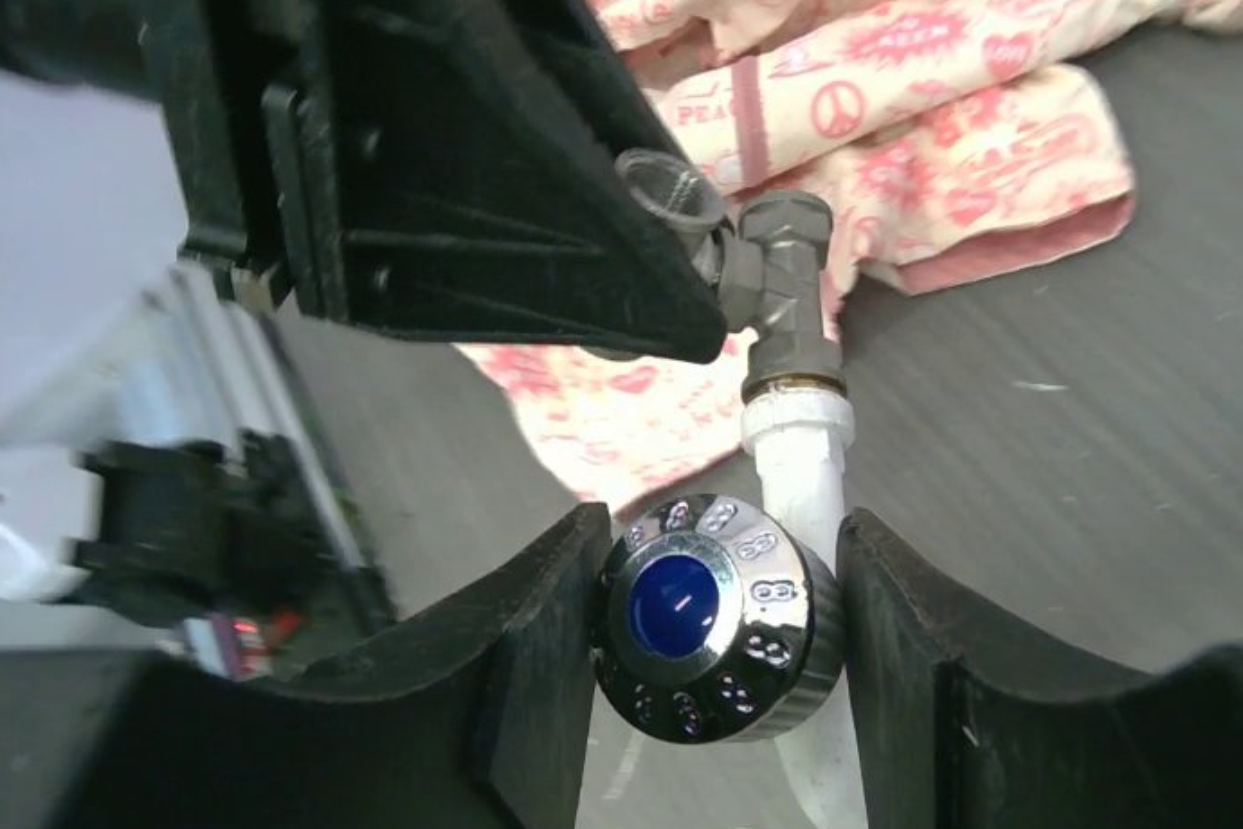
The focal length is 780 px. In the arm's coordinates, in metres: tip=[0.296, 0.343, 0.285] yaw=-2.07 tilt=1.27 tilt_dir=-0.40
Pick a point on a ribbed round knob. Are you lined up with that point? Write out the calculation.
Ribbed round knob: pixel (716, 628)
Where the gripper would land if it went straight down: (720, 524)
Gap right in the image ~ 0.009 m
Gap up in the image ~ -0.023 m
Image right, in the arm's axes = (cos(yaw), sin(yaw)) = (cos(-2.07), sin(-2.07)) = (-0.479, -0.878)
Image up, in the arm's axes = (-sin(yaw), cos(yaw)) = (0.878, -0.479)
Move = gap right * image right + gap up * image up = 0.009 * (-0.479, -0.878) + (-0.023) * (0.878, -0.479) = (-0.025, 0.003) m
Target = tip + move = (0.296, 0.343) + (-0.025, 0.003) = (0.271, 0.346) m
Length of the move = sqrt((-0.025)**2 + 0.003**2) = 0.025 m
Lined up (within 0.02 m)? 0.025 >= 0.02, so no
